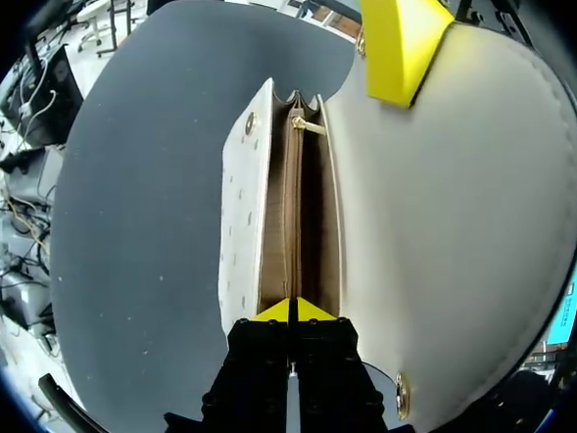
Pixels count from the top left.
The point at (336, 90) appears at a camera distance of 0.335 m.
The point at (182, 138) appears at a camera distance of 0.206 m.
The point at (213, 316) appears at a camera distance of 0.185 m.
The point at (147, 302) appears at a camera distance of 0.160 m.
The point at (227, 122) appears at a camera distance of 0.233 m.
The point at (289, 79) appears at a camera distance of 0.292 m.
